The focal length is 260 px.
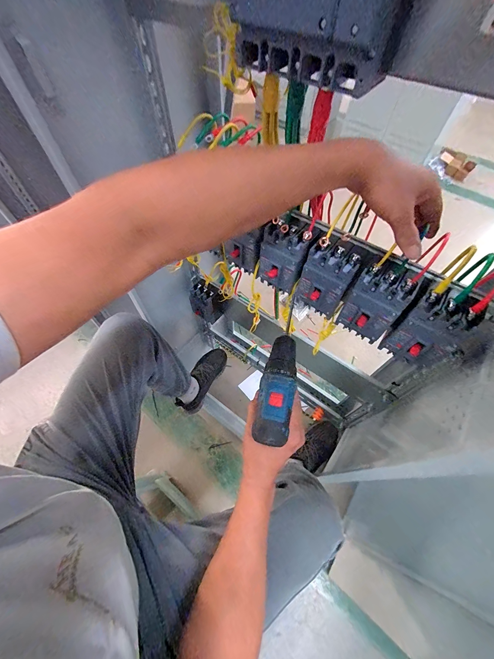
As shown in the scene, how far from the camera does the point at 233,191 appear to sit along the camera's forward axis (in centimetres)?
23.3

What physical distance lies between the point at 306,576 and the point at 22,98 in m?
0.859

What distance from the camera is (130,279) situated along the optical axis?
23.2 centimetres

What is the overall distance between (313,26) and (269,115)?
0.114 meters

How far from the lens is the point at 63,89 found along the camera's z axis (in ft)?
1.370

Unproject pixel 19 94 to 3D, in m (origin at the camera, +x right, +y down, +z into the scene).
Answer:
(-0.360, -0.370, 0.407)

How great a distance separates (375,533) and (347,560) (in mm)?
142

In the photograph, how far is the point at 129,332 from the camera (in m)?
0.574

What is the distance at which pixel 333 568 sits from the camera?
0.882m

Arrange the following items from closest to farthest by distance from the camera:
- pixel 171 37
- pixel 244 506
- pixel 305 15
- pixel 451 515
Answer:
pixel 305 15
pixel 244 506
pixel 171 37
pixel 451 515

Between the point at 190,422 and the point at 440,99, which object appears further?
the point at 440,99

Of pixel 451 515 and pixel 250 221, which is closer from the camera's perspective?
pixel 250 221

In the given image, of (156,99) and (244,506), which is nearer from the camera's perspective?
(244,506)

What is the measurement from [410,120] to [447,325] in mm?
2198

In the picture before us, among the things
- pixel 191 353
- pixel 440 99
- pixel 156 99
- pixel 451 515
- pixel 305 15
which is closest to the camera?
pixel 305 15

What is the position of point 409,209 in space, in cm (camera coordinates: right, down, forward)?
(18.4, -13.6, 29.4)

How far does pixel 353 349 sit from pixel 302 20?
1.274m

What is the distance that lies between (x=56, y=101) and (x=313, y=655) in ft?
5.038

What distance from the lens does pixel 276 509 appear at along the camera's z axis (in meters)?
0.399

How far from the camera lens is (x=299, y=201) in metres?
0.274

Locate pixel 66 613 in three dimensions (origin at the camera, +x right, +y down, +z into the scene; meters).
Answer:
(-0.138, 0.216, 0.193)

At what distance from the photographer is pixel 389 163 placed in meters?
0.265

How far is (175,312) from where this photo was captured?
92.5cm
